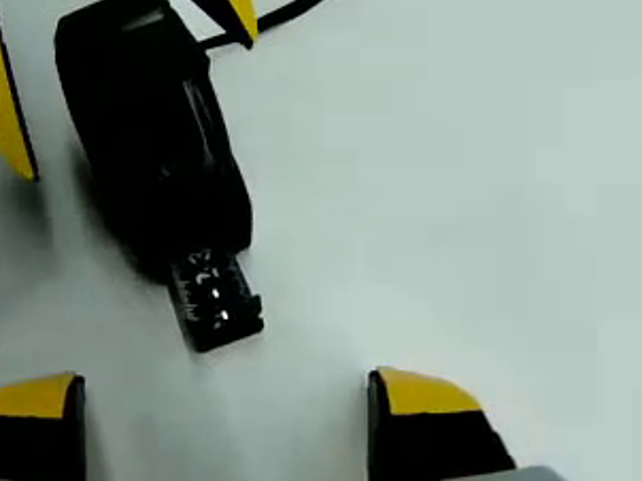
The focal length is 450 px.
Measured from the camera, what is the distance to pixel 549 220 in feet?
0.585

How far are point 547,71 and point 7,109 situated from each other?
10.55 inches

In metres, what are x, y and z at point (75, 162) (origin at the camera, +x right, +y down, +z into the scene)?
(-0.120, -0.036, 0.194)

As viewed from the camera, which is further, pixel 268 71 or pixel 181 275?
pixel 268 71

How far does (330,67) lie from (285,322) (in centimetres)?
14.2

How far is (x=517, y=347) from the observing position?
15.1 cm

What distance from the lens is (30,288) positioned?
6.25 inches

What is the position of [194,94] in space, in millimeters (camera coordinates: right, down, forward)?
(-37, -43, 123)

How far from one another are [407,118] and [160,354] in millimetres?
151

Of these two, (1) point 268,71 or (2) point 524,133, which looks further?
(1) point 268,71

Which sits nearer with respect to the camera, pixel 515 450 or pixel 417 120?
pixel 515 450

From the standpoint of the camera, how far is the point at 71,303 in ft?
0.515

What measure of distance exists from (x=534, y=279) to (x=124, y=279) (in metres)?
0.161

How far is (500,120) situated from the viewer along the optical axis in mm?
209

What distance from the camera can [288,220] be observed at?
0.588 feet

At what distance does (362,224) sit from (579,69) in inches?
7.17

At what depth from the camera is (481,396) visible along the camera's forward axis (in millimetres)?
143

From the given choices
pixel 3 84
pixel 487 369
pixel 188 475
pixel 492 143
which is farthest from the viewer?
pixel 492 143

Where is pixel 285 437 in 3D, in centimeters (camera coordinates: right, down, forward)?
(-0.9, 6.4, 13.6)

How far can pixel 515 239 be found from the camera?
0.174 metres

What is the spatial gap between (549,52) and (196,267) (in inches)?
9.58

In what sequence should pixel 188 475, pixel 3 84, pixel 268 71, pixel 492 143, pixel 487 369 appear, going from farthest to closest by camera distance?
pixel 268 71 → pixel 492 143 → pixel 487 369 → pixel 188 475 → pixel 3 84

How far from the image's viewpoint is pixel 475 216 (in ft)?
0.590
